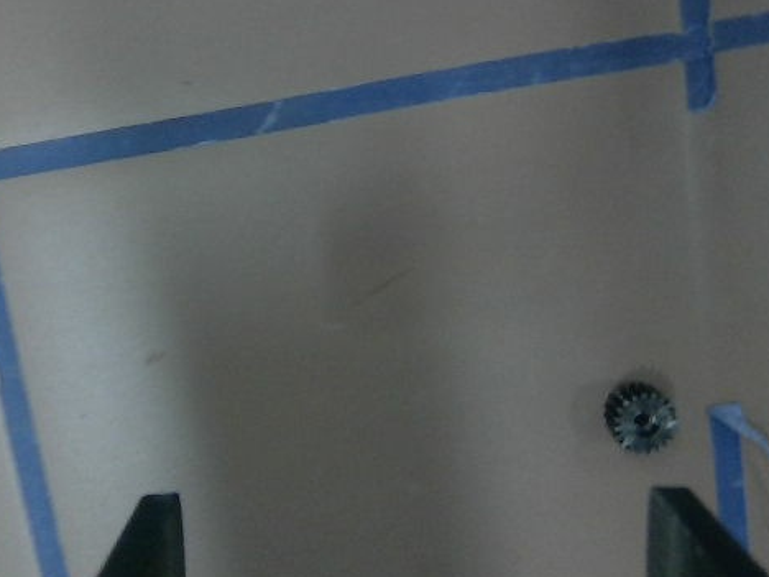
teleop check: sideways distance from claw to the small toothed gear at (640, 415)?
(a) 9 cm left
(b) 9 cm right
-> b
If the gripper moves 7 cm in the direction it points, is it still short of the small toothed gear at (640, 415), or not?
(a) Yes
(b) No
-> a
